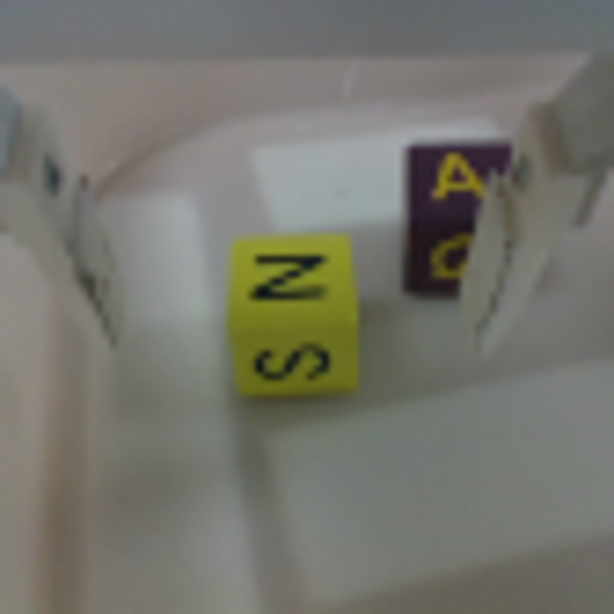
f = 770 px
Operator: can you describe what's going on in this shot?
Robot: two lettered blocks, one yellow and one dark purple, sit on a pale surface with lighter patches on it. a gripper's two fingers reach in from the left and right, and the right one partly covers the purple block. the picture is pretty blurry.
Operator: If I'm looking through this camera, how far away is the purple cube seen at (442, 222)? Roughly is fine.
Robot: Close to 21 cm.
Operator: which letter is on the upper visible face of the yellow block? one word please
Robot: n
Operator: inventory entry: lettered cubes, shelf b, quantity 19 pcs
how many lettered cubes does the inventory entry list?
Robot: 19 pcs
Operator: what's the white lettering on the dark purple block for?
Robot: the lettering on that block is actually yellow, not white, and nothing shows what it's for.
Operator: How far is the spot at pixel (266, 149) from where the picture was taken? Roughly is fine.
Robot: About 27 cm from the camera.
